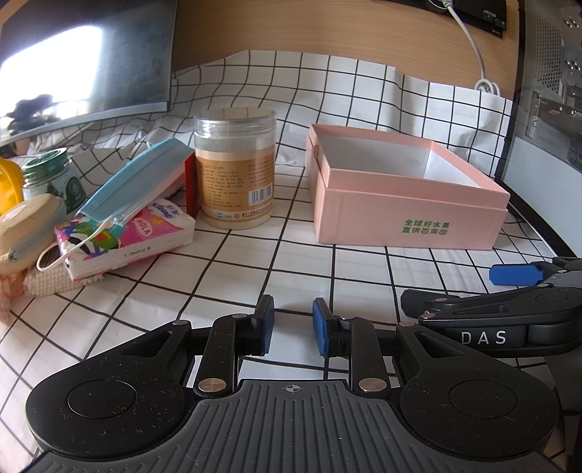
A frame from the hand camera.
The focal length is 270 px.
Can you see a pink tissue pack? Answer in JSON. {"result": true}
please estimate depth for the spot at pixel <113, 143>
[cm] Answer in JSON. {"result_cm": 40.9}
Where in the image can you see the blue face mask? Answer in JSON. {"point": [135, 182]}
Estimate the distance between the camera and the spot at pixel <204, 52>. [cm] Answer in JSON. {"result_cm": 39.4}
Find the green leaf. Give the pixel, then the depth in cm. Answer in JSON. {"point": null, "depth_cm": null}
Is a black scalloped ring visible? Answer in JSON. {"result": false}
Point to the empty pink box, then give the depth in cm. Answer in JSON. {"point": [407, 204], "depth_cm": 21.1}
